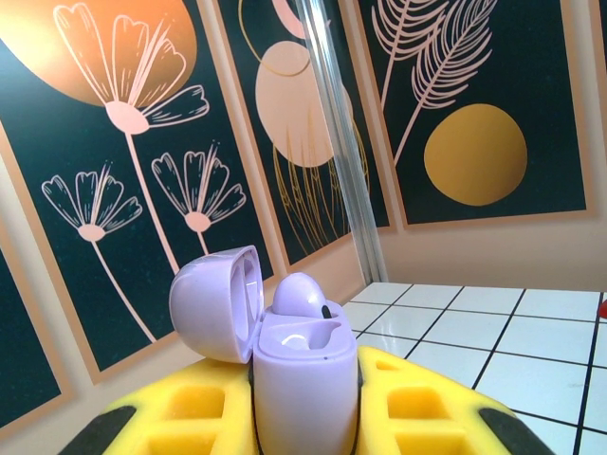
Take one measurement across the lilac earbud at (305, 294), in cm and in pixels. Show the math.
True size: about 1.2 cm
Edge pixels: (275, 292), (323, 296)
Size in the image = sqrt((323 - 275)^2 + (296 - 292)^2) = 48 px
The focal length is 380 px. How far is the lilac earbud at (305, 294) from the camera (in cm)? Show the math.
Depth = focal length * true size / size in the image = 380 * 1.2 / 48 = 9.5 cm
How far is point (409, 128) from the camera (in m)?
0.730
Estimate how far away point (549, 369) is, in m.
0.422
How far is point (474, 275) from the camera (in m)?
0.726
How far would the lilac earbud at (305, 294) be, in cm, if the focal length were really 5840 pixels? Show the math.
Depth = focal length * true size / size in the image = 5840 * 1.2 / 48 = 146.0 cm
